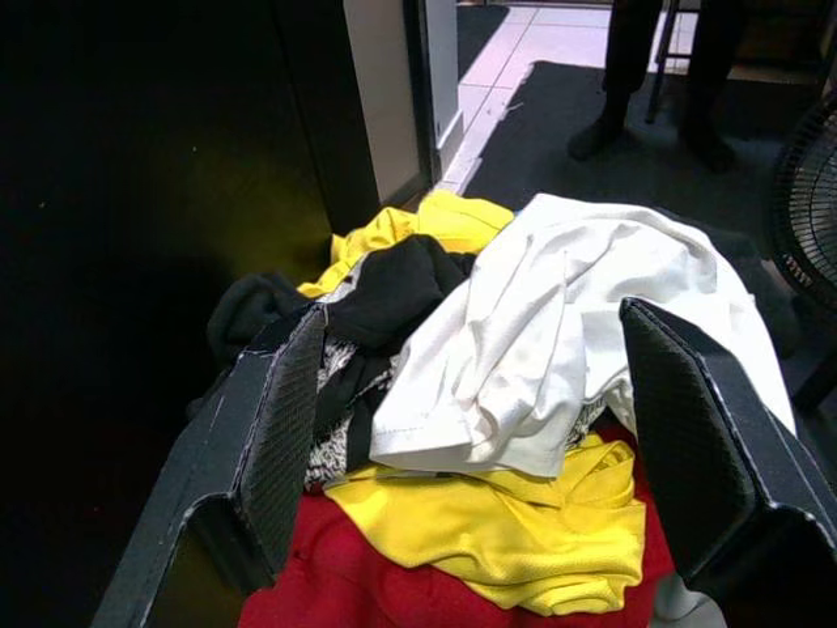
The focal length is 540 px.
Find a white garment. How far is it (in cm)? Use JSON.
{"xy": [521, 347], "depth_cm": 26.9}
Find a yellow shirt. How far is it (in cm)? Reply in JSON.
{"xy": [542, 546], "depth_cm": 28.5}
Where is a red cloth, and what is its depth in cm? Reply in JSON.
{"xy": [335, 581], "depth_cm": 29.7}
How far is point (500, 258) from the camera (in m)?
0.290
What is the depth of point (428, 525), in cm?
28.5
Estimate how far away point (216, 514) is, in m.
0.068
